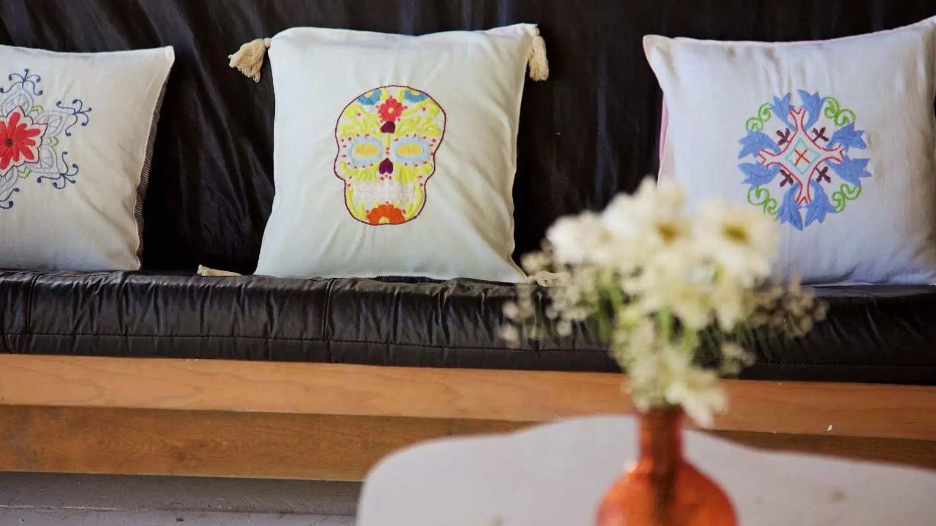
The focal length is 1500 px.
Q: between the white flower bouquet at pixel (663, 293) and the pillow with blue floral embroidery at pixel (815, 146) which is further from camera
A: My answer is the pillow with blue floral embroidery.
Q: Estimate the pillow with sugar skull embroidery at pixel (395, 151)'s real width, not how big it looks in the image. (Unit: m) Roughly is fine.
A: Something like 0.4 m.
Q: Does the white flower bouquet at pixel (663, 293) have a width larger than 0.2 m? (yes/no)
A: Yes
